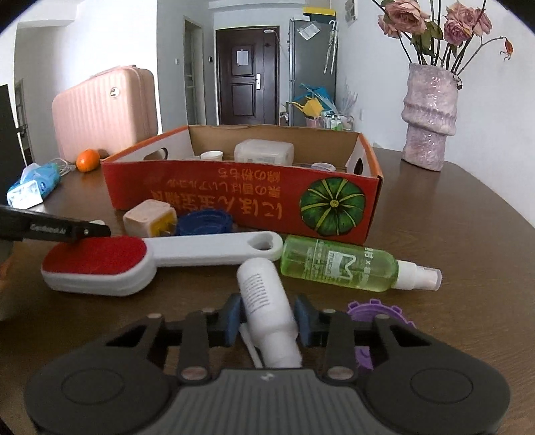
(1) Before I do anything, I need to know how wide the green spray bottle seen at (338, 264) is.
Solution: 3.0 cm
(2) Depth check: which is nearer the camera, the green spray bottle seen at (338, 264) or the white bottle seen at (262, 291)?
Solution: the white bottle
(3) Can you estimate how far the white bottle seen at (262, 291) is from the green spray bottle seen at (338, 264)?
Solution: 6.6 cm
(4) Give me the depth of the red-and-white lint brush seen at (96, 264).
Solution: 16.4 cm
